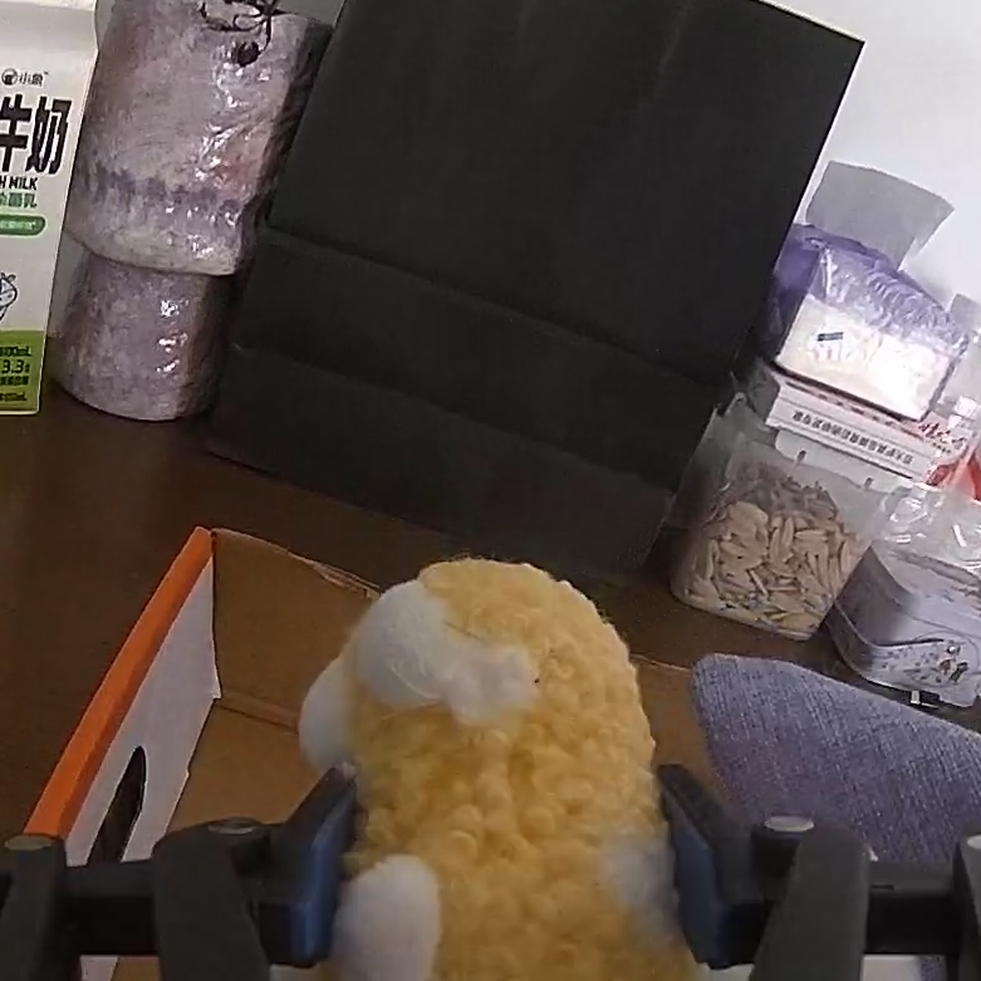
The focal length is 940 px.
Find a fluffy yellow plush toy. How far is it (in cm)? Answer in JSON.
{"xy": [508, 798], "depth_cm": 12.2}
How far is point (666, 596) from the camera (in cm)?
53.7
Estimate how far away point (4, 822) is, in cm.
24.8
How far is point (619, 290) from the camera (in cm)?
46.2
